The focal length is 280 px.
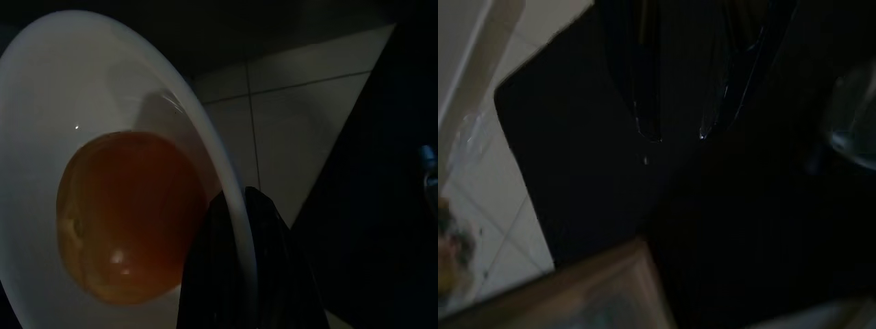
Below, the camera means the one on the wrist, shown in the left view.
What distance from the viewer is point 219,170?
0.07 metres

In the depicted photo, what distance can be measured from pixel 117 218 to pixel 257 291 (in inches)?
1.96

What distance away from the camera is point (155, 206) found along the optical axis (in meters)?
0.09

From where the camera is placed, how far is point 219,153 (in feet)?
0.23

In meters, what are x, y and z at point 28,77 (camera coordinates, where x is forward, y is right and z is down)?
(0.123, -0.087, -0.040)

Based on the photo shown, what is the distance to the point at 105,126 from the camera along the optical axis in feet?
0.48

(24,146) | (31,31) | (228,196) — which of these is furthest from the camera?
(24,146)

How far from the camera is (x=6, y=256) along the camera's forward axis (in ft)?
0.48

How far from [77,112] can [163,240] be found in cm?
9.2

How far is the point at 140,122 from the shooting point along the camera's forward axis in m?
0.13

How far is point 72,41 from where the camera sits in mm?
100

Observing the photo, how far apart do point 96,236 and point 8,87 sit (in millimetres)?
90

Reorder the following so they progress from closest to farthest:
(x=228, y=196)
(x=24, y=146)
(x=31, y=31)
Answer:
(x=228, y=196)
(x=31, y=31)
(x=24, y=146)

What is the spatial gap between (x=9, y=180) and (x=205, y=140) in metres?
0.14

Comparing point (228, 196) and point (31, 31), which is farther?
point (31, 31)

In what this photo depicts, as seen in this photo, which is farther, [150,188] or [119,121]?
[119,121]

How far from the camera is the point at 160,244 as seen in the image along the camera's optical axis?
90 millimetres

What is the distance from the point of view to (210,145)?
0.07 metres

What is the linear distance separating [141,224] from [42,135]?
10.1cm

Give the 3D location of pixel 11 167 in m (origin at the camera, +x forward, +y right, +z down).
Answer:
(0.147, -0.114, 0.001)

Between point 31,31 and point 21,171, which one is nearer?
point 31,31

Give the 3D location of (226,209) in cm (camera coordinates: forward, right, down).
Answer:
(7.9, 0.2, 1.3)
